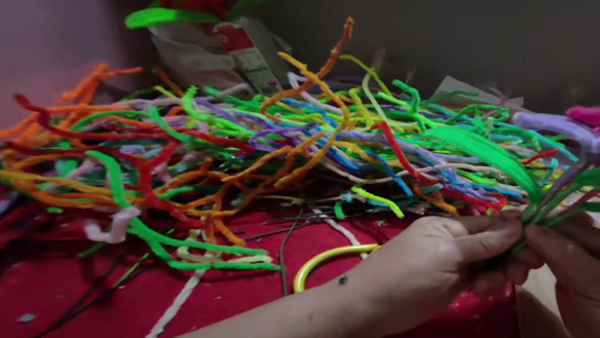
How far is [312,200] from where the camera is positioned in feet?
1.141

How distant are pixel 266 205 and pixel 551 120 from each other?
0.929 ft

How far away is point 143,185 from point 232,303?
0.437 feet

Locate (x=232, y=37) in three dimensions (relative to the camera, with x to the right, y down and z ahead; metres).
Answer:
(-0.070, -0.213, 0.509)

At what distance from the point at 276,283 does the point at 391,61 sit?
452mm

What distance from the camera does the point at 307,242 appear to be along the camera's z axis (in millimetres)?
306

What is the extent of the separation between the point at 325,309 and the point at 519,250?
0.374 ft

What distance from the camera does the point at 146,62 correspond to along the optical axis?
56.1 centimetres

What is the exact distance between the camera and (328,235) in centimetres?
31.3

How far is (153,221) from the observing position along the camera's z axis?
1.103ft

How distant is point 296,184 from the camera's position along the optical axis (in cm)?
37.4

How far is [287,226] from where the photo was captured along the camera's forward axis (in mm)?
321

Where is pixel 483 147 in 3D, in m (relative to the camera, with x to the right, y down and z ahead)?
(0.101, -0.020, 0.171)

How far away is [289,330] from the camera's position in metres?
0.160

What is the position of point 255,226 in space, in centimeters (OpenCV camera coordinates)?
(-3.7, 7.0, 33.2)

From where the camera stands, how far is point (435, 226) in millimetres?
174
